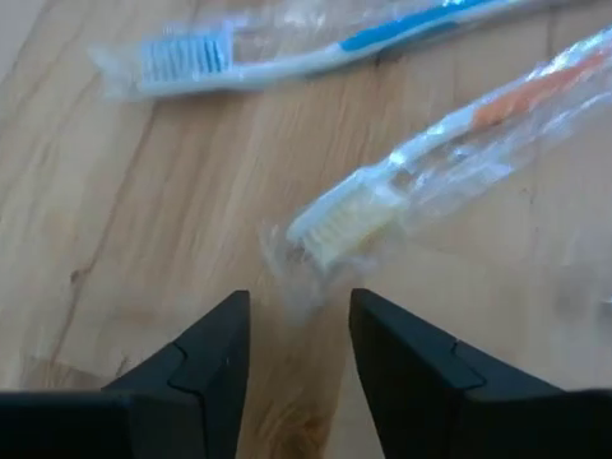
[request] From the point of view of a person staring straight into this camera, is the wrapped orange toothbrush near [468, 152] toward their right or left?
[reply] left
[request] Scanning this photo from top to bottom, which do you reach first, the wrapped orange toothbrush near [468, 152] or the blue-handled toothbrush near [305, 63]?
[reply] the blue-handled toothbrush
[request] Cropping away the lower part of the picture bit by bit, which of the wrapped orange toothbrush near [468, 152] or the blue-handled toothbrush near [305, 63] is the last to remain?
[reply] the blue-handled toothbrush
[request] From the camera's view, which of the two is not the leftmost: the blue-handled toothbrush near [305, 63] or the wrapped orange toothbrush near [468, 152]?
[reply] the wrapped orange toothbrush
